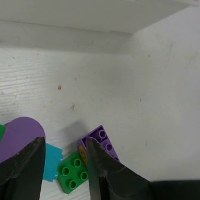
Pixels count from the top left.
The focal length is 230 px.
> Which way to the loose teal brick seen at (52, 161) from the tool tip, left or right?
left
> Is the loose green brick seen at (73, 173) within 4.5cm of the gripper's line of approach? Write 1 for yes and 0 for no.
0
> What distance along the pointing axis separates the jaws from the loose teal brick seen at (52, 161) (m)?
approx. 0.021m
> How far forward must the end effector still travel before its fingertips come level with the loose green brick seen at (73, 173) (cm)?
approx. 2.7cm
